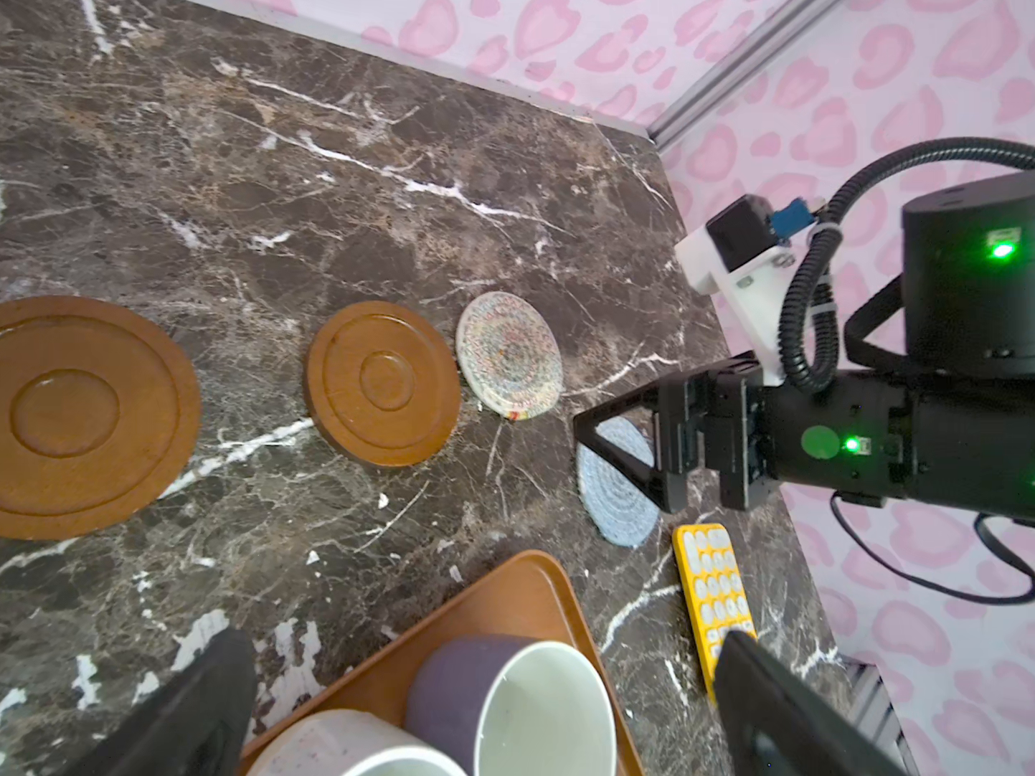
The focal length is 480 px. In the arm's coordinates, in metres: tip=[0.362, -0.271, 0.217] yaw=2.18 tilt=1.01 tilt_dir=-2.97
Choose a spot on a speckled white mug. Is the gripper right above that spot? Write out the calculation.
Speckled white mug: pixel (343, 761)
Going straight down, the gripper lands at: (254, 627)
Gap right in the picture: about 0.022 m
Gap up in the picture: about -0.041 m
Picture right, in the arm's axes = (cos(yaw), sin(yaw)) = (cos(2.18), sin(2.18)) = (-0.572, 0.820)
Picture up, in the arm's axes = (-sin(yaw), cos(yaw)) = (-0.820, -0.572)
Move = gap right * picture right + gap up * picture up = 0.022 * (-0.572, 0.820) + (-0.041) * (-0.820, -0.572) = (0.021, 0.041) m
Target = tip + move = (0.362, -0.271) + (0.021, 0.041) = (0.383, -0.230) m
Distance to move = sqrt(0.021^2 + 0.041^2) = 0.046 m
Lined up (within 0.02 m)? 0.046 >= 0.02, so no
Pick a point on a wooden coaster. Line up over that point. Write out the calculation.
Wooden coaster: pixel (46, 414)
Going straight down, the gripper lands at: (254, 627)
Gap right in the picture: about -0.106 m
Gap up in the picture: about 0.087 m
Picture right, in the arm's axes = (cos(yaw), sin(yaw)) = (cos(2.18), sin(2.18)) = (-0.572, 0.820)
Picture up, in the arm's axes = (-sin(yaw), cos(yaw)) = (-0.820, -0.572)
Move = gap right * picture right + gap up * picture up = -0.106 * (-0.572, 0.820) + 0.087 * (-0.820, -0.572) = (-0.011, -0.137) m
Target = tip + move = (0.362, -0.271) + (-0.011, -0.137) = (0.351, -0.408) m
Distance to move = sqrt((-0.011)^2 + (-0.137)^2) = 0.137 m
Lined up before the move (within 0.02 m)? 0.137 >= 0.02, so no
